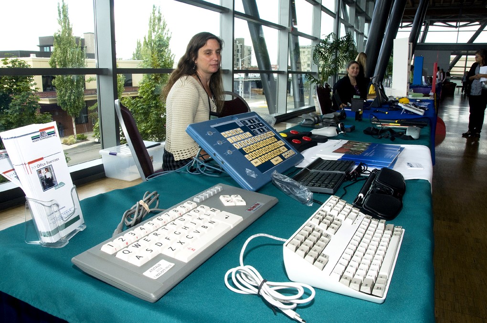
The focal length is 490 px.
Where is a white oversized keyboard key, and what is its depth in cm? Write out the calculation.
Pixel: (201, 243)
Endpoints: (177, 259), (227, 225)
Span in the image = sqrt((227 - 177)^2 + (259 - 225)^2) = 60 px
Real span: about 11.1 cm
Distance from the camera = focal length * real span / span in the image = 490 * 11.1 / 60 = 90.7 cm
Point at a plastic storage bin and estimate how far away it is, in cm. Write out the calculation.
Pixel: (126, 162)
Endpoints: (103, 166), (163, 152)
Span in the image = sqrt((163 - 103)^2 + (166 - 152)^2) = 62 px
Real span: about 42.2 cm
Distance from the camera = focal length * real span / span in the image = 490 * 42.2 / 62 = 333.5 cm
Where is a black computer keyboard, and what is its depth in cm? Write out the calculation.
Pixel: (324, 175)
Endpoints: (296, 181), (354, 168)
Span in the image = sqrt((354 - 296)^2 + (181 - 168)^2) = 59 px
Real span: about 16.2 cm
Distance from the camera = focal length * real span / span in the image = 490 * 16.2 / 59 = 134.5 cm
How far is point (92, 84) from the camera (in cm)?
354.1
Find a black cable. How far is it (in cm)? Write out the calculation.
Pixel: (139, 212)
Endpoints: (112, 234), (159, 194)
Span in the image = sqrt((159 - 112)^2 + (234 - 194)^2) = 62 px
Real span: about 13.2 cm
Distance from the camera = focal length * real span / span in the image = 490 * 13.2 / 62 = 104.3 cm
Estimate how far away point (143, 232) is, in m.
0.917
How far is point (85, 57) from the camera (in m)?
3.446
